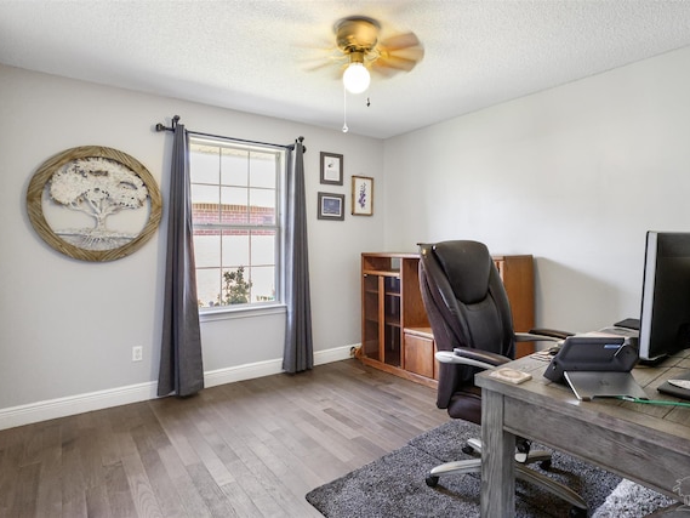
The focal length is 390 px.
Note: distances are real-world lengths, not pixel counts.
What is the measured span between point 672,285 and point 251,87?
2.90 m

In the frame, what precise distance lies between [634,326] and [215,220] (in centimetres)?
314

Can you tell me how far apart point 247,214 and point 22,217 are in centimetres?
163

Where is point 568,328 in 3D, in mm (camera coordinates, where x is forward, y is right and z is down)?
(2966, 1701, 527)

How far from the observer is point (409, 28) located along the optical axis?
2.18 meters

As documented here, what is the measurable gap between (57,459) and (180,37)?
252 centimetres

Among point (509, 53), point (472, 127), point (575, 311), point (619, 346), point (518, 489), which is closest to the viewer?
point (619, 346)

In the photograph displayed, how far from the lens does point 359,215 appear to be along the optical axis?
436 centimetres

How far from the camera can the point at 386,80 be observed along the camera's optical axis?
288 cm

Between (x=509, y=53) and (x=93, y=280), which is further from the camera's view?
(x=93, y=280)

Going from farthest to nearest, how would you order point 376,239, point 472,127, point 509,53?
point 376,239
point 472,127
point 509,53

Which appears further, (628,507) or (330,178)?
(330,178)

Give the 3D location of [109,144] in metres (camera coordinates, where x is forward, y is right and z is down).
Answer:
(3.00, -1.77, -0.86)

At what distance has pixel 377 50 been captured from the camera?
93.9 inches

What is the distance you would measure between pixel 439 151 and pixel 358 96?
1.11 metres

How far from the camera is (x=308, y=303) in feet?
12.5

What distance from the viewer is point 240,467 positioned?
2.17 meters

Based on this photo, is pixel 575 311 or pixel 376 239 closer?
pixel 575 311

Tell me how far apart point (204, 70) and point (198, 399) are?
8.05ft

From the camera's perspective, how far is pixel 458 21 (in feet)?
6.90

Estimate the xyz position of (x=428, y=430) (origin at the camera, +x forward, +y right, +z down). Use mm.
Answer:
(2556, 546, 1115)

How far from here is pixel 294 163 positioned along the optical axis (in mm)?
3770

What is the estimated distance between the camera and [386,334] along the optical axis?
3.91 m
